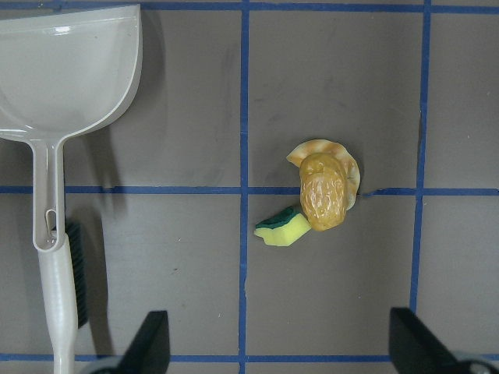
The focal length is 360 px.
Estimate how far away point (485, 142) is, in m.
0.482
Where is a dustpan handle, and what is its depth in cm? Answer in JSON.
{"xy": [47, 152], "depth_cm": 41.6}
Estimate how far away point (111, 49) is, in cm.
45.9
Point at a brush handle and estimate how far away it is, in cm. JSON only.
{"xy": [56, 268], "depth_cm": 43.3}
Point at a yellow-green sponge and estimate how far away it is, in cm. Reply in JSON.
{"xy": [283, 229], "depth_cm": 45.3}
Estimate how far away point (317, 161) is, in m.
0.422
